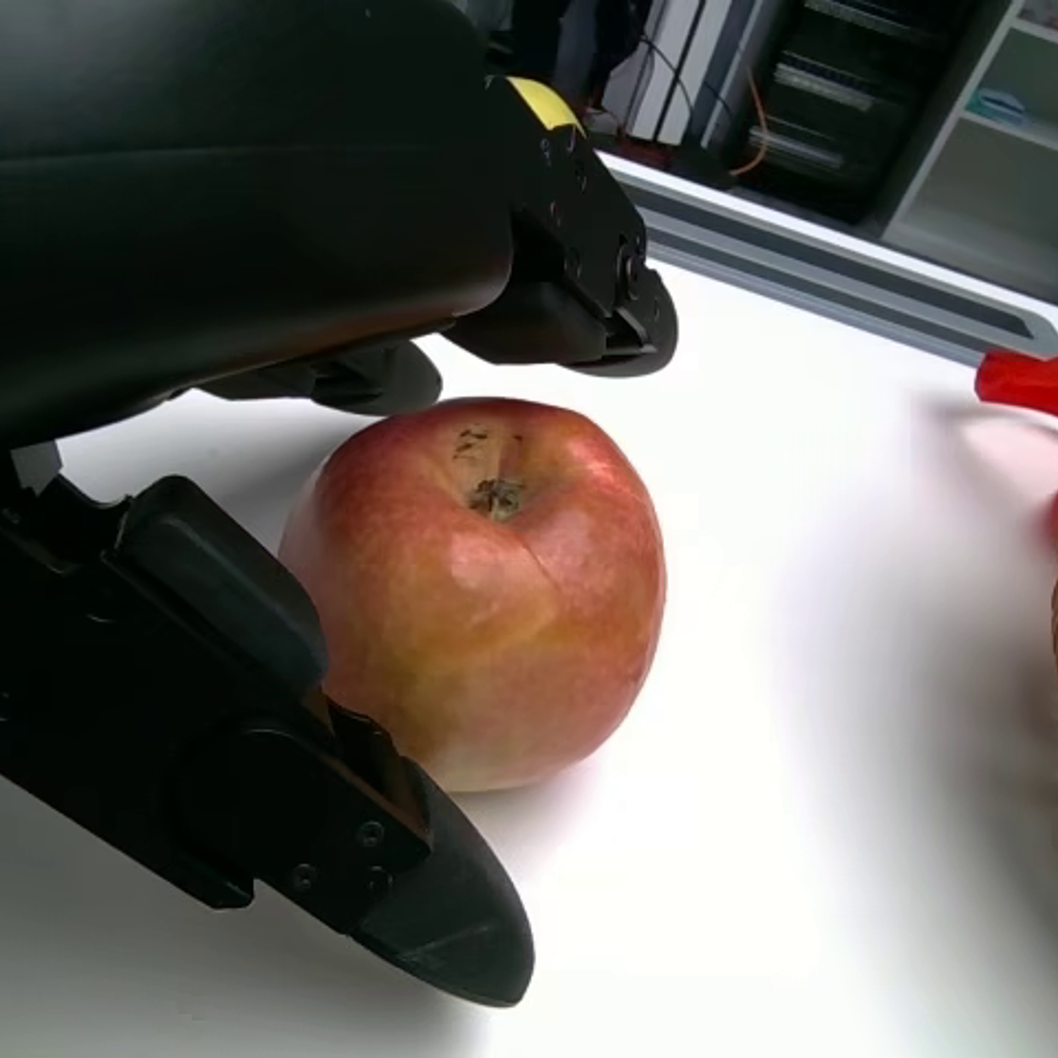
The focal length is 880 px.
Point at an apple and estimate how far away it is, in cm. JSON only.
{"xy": [477, 583], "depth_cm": 12.7}
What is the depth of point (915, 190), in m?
3.24
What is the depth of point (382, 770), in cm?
10.2
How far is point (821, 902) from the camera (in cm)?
16.4
